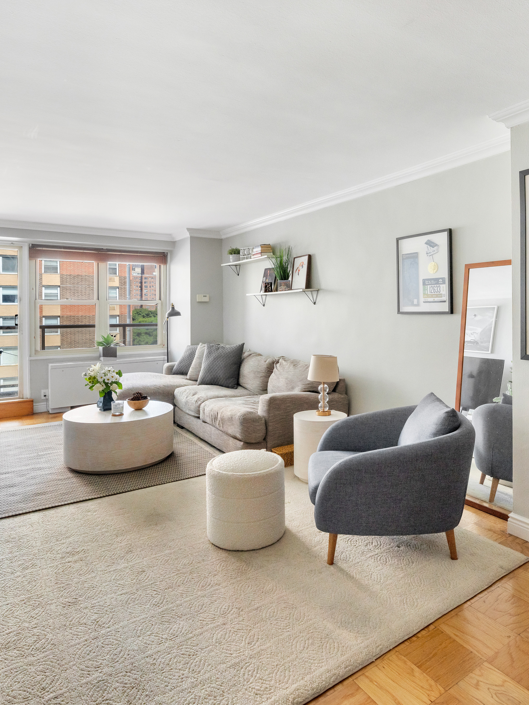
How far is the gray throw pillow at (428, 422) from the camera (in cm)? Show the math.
Opposite edges: (436, 396), (398, 445)
Actual size ≈ 33.3 cm
Size in the image = √((436 − 398)² + (445 − 396)²) = 62 px
Focal length ≈ 490 px
Distance from the camera = focal length × actual size / size in the image = 490 × 33.3 / 62 = 263.2 cm
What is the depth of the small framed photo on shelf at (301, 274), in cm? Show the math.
Opposite edges: (301, 255), (301, 288)
Actual size ≈ 33.4 cm
Size in the image = 288 − 255 = 33 px
Distance from the camera = focal length × actual size / size in the image = 490 × 33.4 / 33 = 495.9 cm
